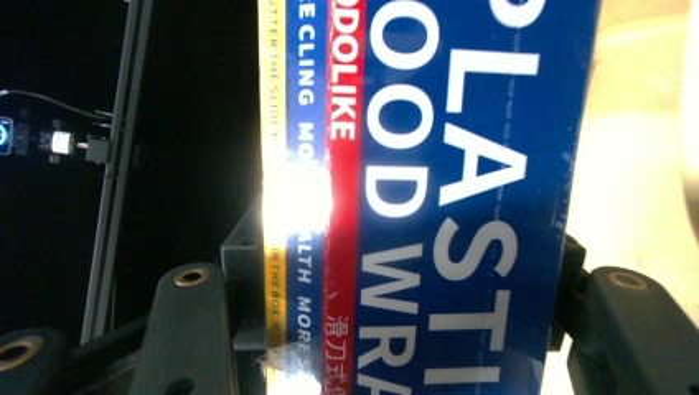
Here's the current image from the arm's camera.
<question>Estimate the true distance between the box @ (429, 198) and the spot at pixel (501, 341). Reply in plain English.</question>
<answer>I get 3.5 centimetres.</answer>
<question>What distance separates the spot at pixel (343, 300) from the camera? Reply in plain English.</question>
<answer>Somewhere near 6.9 centimetres.</answer>
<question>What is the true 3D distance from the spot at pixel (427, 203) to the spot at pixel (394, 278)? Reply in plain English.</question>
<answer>Somewhere around 1.6 centimetres.</answer>
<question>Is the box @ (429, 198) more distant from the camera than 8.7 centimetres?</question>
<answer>no</answer>
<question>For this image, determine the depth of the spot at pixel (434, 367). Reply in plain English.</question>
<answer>Somewhere near 7.3 centimetres.</answer>
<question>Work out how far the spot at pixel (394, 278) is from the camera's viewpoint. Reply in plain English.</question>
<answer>6.8 centimetres or so.</answer>
